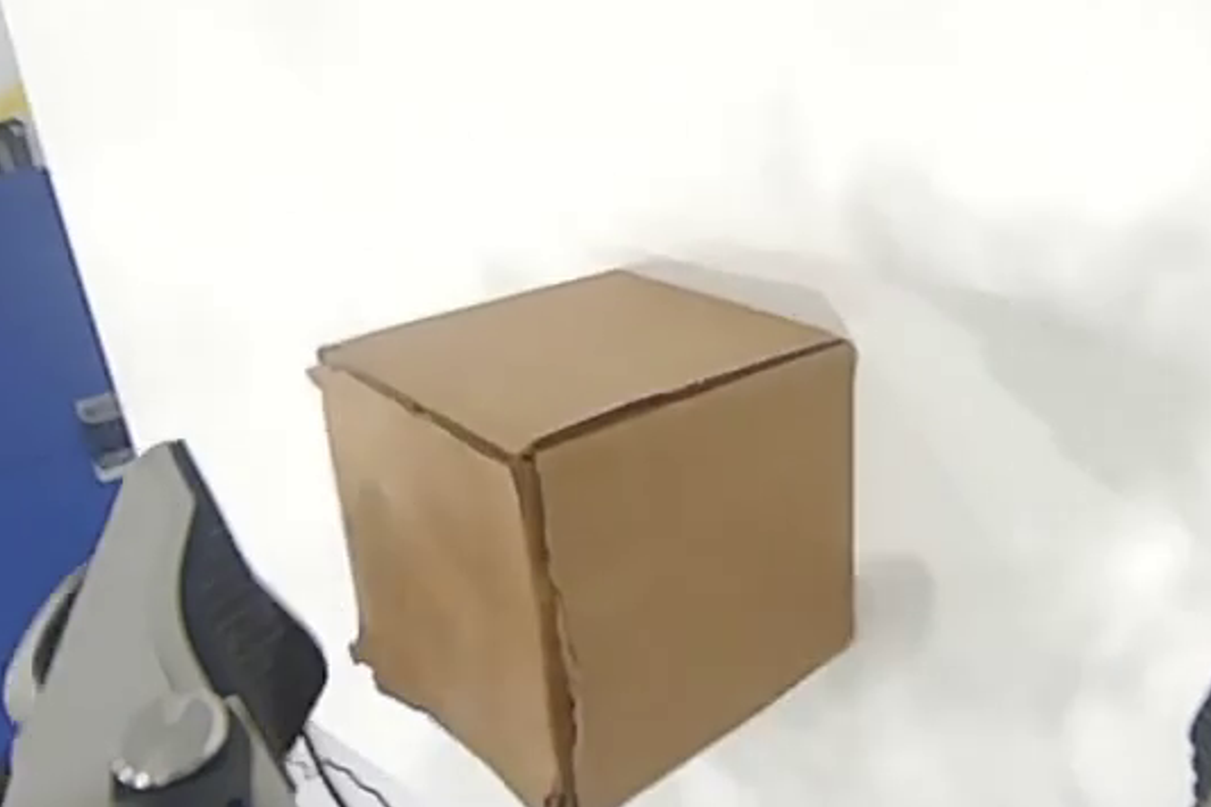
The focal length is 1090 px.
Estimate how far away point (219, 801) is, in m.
0.08
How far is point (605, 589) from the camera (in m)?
0.19
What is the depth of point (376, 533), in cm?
22.8
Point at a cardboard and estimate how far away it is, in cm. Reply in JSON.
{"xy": [600, 508], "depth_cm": 19.0}
